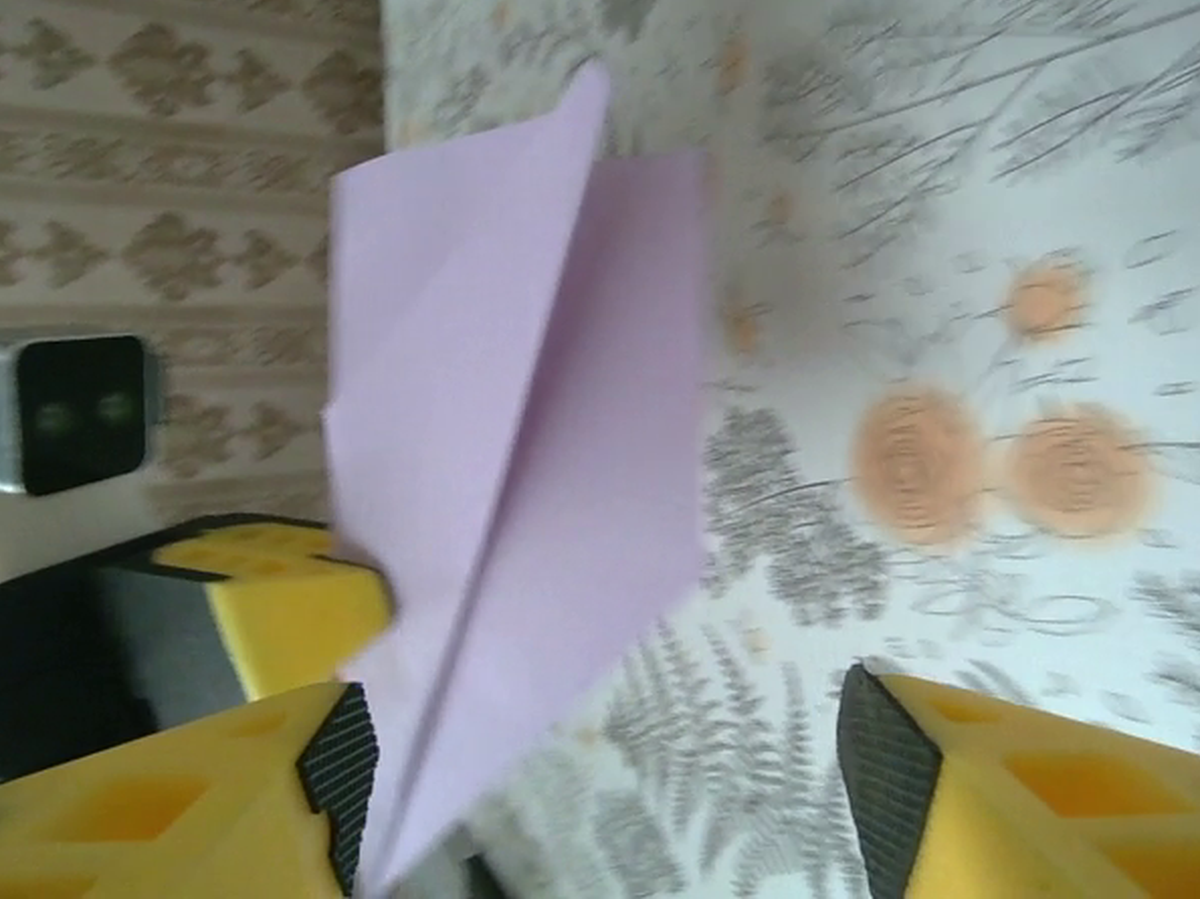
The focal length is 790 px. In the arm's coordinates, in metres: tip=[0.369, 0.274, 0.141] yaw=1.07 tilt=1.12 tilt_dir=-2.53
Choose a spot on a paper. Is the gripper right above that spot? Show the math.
Paper: at (516, 392)
Going straight down, the gripper lands at: (1174, 577)
Offset right in the image: about -0.080 m
Offset up in the image: about 0.038 m
Image right, in the arm's axes = (cos(yaw), sin(yaw)) = (cos(1.07), sin(1.07)) = (0.480, 0.877)
Image up, in the arm's axes = (-sin(yaw), cos(yaw)) = (-0.877, 0.480)
Move = offset right * image right + offset up * image up = -0.080 * (0.480, 0.877) + 0.038 * (-0.877, 0.480) = (-0.072, -0.052) m
Target = tip + move = (0.369, 0.274) + (-0.072, -0.052) = (0.297, 0.222) m
Length of the move = sqrt((-0.072)^2 + (-0.052)^2) = 0.089 m
Lined up (within 0.02 m)? 0.089 >= 0.02, so no
